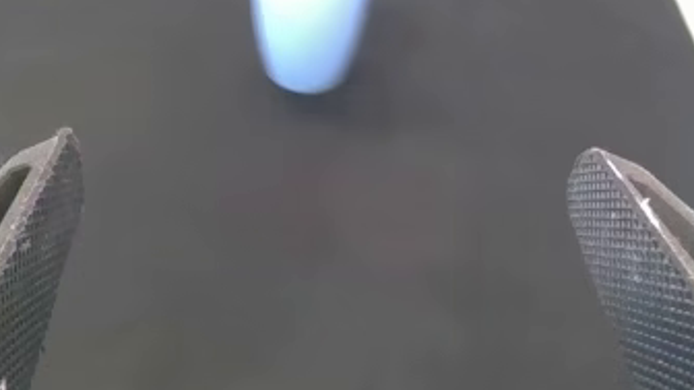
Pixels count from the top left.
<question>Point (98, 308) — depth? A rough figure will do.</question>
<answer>Close to 35 cm.</answer>
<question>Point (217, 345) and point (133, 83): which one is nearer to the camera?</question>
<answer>Point (217, 345) is closer.</answer>
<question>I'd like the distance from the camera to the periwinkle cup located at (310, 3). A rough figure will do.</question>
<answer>It's roughly 42 cm from the lens.</answer>
